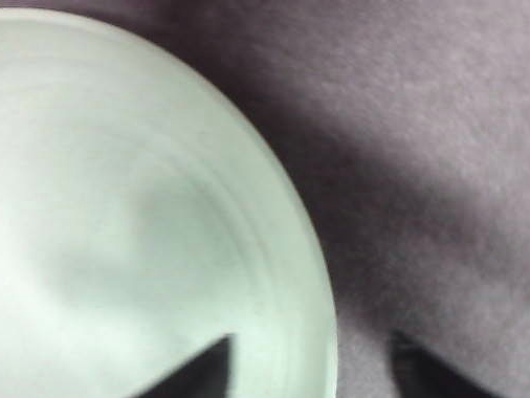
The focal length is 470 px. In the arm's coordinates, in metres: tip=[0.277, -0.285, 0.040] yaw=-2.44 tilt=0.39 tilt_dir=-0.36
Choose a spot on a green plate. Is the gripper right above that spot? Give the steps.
Green plate: pixel (107, 231)
Going straight down, the gripper lands at: (318, 341)
Gap right in the image ≈ -0.082 m
Gap up in the image ≈ 0.034 m
Image right, in the arm's axes = (cos(yaw), sin(yaw)) = (cos(-2.44), sin(-2.44)) = (-0.764, -0.645)
Image up, in the arm's axes = (-sin(yaw), cos(yaw)) = (0.645, -0.764)
Move = gap right * image right + gap up * image up = -0.082 * (-0.764, -0.645) + 0.034 * (0.645, -0.764) = (0.085, 0.027) m
Goal = tip + move = (0.277, -0.285) + (0.085, 0.027) = (0.362, -0.258) m
Length of the move = sqrt(0.085^2 + 0.027^2) = 0.089 m
Lined up (within 0.02 m)? 0.089 >= 0.02, so no
